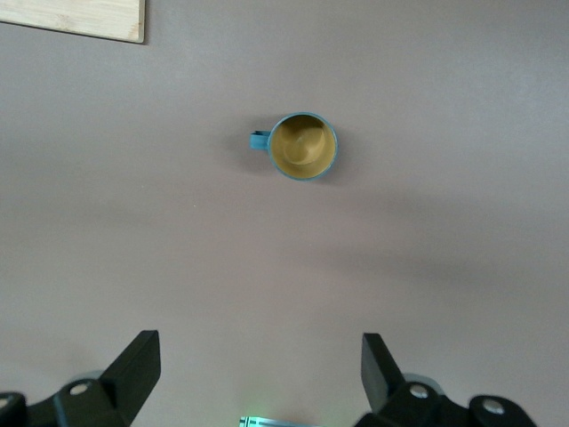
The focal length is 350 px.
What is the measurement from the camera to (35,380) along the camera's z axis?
25.48 inches

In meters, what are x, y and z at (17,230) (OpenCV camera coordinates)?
(-0.440, 0.026, 0.556)

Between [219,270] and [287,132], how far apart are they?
0.251 m

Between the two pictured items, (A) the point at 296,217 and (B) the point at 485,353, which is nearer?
(A) the point at 296,217

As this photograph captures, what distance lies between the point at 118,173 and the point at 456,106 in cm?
50.7

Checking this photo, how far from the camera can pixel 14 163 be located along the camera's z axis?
1.717 ft

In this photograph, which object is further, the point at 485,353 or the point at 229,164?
the point at 485,353

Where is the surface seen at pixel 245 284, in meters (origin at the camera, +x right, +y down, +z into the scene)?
(-0.068, 0.116, 0.575)

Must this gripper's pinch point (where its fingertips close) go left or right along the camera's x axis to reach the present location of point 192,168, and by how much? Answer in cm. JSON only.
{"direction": "left", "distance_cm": 13.2}

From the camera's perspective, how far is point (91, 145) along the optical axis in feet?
1.682

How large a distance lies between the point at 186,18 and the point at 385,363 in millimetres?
493

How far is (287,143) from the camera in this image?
0.504 meters

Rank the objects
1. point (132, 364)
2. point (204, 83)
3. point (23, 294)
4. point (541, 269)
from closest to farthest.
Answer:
point (132, 364) → point (204, 83) → point (541, 269) → point (23, 294)

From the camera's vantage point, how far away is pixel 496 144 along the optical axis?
497 mm

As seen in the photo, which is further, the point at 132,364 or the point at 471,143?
the point at 471,143

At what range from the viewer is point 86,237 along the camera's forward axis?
21.94 inches

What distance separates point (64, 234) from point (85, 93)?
0.750 ft

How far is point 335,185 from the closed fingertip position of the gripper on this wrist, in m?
0.382

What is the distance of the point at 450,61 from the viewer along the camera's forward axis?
46.6cm

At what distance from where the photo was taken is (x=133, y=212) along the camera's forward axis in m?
0.542

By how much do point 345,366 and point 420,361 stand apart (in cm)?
13.3

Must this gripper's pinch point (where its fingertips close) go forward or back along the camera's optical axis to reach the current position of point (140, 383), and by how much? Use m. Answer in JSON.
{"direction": "back", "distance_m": 0.034}

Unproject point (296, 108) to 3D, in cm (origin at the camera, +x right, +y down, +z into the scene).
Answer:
(1.4, -15.1, 49.0)

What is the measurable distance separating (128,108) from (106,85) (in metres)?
0.042

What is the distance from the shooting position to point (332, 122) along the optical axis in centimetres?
49.4

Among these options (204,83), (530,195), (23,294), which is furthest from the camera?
(23,294)

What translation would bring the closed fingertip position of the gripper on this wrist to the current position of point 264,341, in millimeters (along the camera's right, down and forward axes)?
(-29, 164, 444)
